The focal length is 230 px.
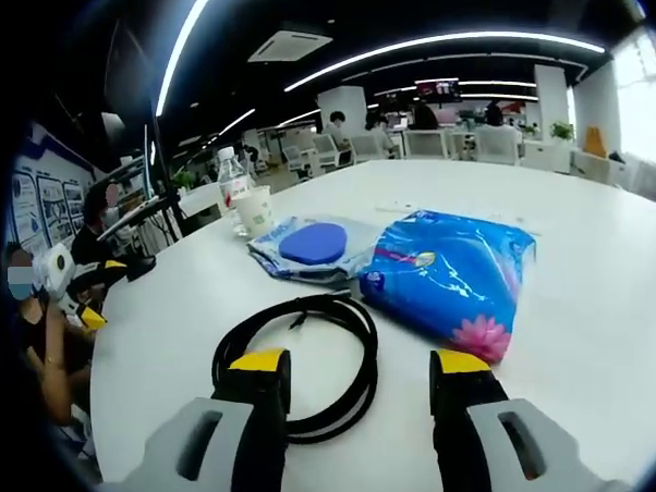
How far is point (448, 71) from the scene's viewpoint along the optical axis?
10.898 ft

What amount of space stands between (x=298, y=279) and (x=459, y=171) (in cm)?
62.0

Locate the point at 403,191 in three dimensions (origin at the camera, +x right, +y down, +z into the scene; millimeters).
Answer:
(172, -127, 498)

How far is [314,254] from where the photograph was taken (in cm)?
28.1

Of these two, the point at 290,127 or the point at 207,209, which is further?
the point at 290,127

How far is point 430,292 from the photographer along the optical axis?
0.476 feet

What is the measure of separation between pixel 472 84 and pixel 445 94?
204.9 centimetres

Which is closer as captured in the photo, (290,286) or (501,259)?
(501,259)

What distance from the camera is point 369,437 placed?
98 mm

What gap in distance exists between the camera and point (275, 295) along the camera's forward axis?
0.249 metres

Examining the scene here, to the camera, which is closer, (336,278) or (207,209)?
(336,278)

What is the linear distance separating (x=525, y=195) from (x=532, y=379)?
0.441 m

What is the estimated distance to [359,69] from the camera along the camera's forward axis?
3778 millimetres

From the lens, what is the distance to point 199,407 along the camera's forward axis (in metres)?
0.053

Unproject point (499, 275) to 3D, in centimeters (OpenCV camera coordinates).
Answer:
(10.5, 1.9, 11.3)

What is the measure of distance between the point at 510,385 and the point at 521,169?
2.664 feet

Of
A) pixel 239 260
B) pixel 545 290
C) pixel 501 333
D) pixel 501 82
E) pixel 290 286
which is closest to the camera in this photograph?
pixel 501 333

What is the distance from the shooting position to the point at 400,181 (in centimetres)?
59.0

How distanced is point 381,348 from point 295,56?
4391mm

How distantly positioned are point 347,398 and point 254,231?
1.123 ft

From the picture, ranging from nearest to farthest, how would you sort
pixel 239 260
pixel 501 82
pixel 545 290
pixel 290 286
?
pixel 545 290 < pixel 290 286 < pixel 239 260 < pixel 501 82

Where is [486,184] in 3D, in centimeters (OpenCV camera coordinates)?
(38.2, -15.5, 45.2)

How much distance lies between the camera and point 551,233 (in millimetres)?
213
